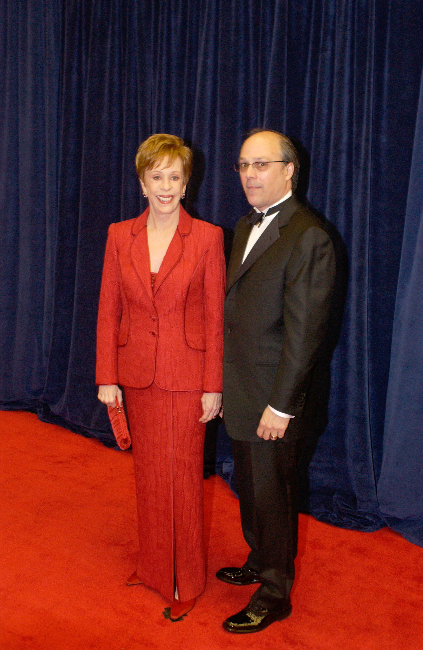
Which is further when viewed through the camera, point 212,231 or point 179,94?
point 179,94

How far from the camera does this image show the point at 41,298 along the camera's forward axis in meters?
4.31

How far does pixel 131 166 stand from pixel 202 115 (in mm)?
615

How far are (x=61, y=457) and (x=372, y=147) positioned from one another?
249 cm

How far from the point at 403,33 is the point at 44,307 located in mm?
3023

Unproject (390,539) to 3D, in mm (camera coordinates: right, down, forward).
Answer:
(852, 1019, 2654)

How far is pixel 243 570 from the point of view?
2.24 metres

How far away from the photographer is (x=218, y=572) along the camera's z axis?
2.25 metres

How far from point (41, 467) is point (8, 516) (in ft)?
1.87

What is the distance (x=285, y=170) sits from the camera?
1.84 m

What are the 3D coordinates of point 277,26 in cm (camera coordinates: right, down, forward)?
(34, -153, 286)

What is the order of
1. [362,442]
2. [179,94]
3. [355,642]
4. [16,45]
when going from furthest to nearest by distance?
[16,45]
[179,94]
[362,442]
[355,642]

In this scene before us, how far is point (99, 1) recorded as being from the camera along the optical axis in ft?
12.0

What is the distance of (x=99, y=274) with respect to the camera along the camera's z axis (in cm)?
380

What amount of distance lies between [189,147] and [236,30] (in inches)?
26.8

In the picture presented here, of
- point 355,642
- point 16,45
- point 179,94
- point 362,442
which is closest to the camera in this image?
point 355,642

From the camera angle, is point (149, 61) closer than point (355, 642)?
No

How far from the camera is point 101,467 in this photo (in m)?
3.29

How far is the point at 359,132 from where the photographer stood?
2703 mm

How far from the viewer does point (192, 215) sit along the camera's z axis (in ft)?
11.0

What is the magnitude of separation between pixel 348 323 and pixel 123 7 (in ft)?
8.29

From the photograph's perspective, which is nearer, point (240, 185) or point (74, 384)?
point (240, 185)

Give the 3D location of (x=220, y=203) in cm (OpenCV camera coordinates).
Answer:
(5, -70, 322)
